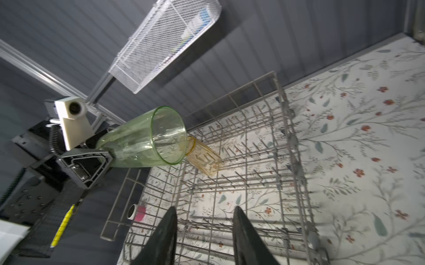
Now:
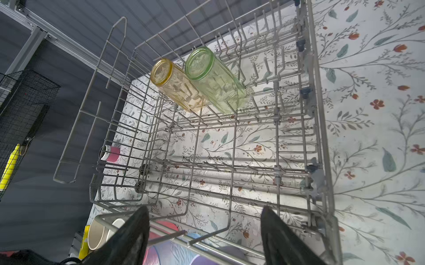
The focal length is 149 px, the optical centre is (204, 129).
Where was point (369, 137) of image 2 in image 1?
[359, 202]
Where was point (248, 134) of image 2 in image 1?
[258, 196]
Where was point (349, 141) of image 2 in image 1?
[343, 205]
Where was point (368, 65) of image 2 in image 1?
[345, 140]
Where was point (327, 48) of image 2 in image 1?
[312, 125]
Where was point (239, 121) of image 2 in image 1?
[249, 185]
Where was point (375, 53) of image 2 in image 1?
[348, 130]
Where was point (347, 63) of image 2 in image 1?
[329, 138]
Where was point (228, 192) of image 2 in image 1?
hidden
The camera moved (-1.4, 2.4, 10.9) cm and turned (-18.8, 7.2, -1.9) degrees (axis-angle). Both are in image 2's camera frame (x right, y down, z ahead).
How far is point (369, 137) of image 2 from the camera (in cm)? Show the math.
Match in image 1: (359, 202)
Lens distortion: small
Corrected for the turn = (359, 202) rotated by (18.8, -7.2, 1.9) degrees = (312, 148)
Shift in x = 312 - 369 = -57 px
Pixels from centre = 312 - 204 = 108 px
Depth = (focal length * move right - pixels from centre * move ahead) / shift = (149 * (-1.4) - 108 * 10.9) / (-57) = (-208.6 - 1177.2) / (-57) = -1385.8 / (-57) = 24.3 cm
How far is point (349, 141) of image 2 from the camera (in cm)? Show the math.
Match in image 1: (343, 205)
Lens distortion: small
Corrected for the turn = (343, 205) rotated by (18.8, -7.2, 1.9) degrees = (299, 150)
Shift in x = 299 - 349 = -50 px
Pixels from centre = 299 - 204 = 95 px
Depth = (focal length * move right - pixels from centre * move ahead) / shift = (149 * (-1.4) - 95 * 10.9) / (-50) = (-208.6 - 1035.5) / (-50) = -1244.1 / (-50) = 24.9 cm
